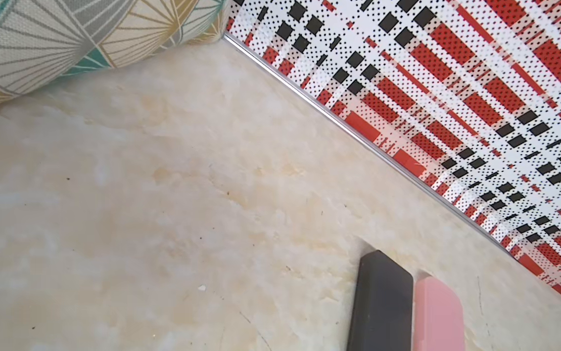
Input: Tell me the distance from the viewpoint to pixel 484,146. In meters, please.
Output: ~0.581 m
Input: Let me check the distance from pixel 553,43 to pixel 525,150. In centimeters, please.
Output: ~17.4 cm
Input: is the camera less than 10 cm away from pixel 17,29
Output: no
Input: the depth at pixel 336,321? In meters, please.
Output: ~0.356 m
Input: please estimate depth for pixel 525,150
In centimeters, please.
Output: ~56.5 cm
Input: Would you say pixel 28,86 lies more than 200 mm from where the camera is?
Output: yes
